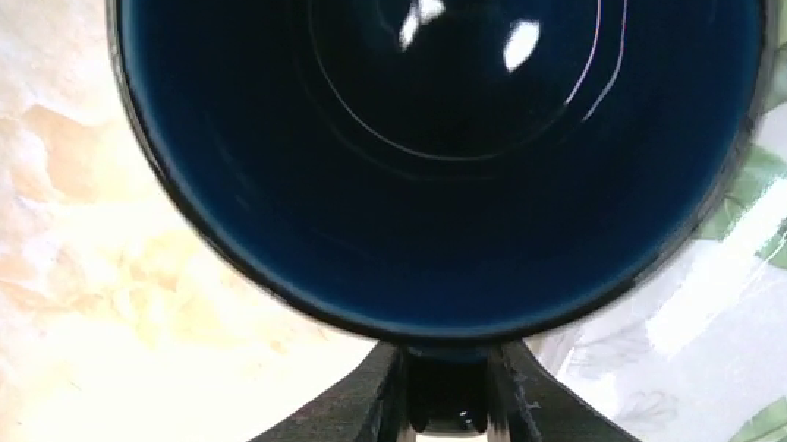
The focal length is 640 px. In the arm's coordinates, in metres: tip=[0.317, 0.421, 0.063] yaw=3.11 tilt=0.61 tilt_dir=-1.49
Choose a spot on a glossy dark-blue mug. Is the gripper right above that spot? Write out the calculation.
Glossy dark-blue mug: at (440, 68)
Where the gripper would land: (452, 327)
Gap right in the image: about -0.006 m
Gap up in the image: about 0.059 m
Image right, in the arm's axes = (cos(yaw), sin(yaw)) = (cos(3.11), sin(3.11)) = (-1.000, 0.032)
Image up, in the arm's axes = (-sin(yaw), cos(yaw)) = (-0.032, -1.000)
Move = gap right * image right + gap up * image up = -0.006 * (-1.000, 0.032) + 0.059 * (-0.032, -1.000) = (0.004, -0.059) m
Target = tip + move = (0.317, 0.421) + (0.004, -0.059) = (0.321, 0.362) m
Length of the move = sqrt(0.004^2 + (-0.059)^2) = 0.059 m
Lined up (within 0.02 m)? 0.059 >= 0.02, so no
